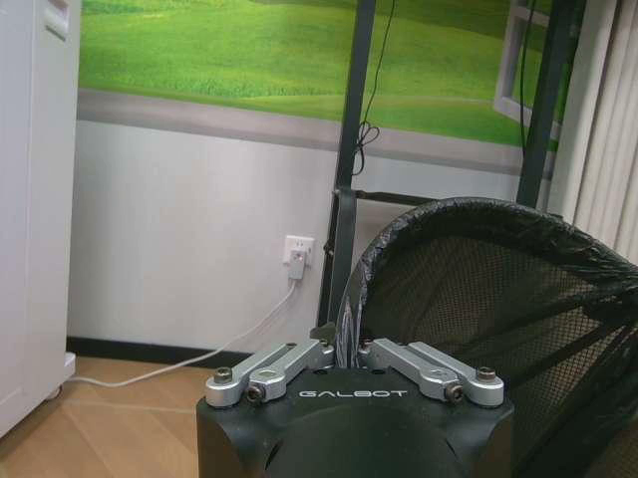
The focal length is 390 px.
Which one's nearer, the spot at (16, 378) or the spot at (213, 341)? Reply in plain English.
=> Closer: the spot at (16, 378)
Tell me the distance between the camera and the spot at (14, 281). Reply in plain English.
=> About 0.705 meters from the camera.
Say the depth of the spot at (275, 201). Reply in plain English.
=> I'd estimate 1.145 meters.
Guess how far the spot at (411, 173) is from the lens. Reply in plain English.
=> 1.159 meters.
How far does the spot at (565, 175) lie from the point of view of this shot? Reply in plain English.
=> Roughly 1.069 meters from the viewpoint.
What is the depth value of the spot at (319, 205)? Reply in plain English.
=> 1.154 meters from the camera.
